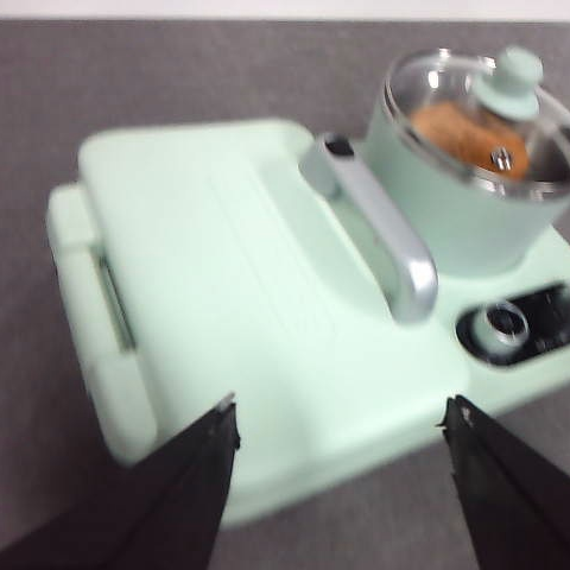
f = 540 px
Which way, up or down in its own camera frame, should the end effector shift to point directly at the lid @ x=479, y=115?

up

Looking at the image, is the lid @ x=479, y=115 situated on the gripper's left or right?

right

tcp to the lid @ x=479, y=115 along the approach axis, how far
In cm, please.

27.7

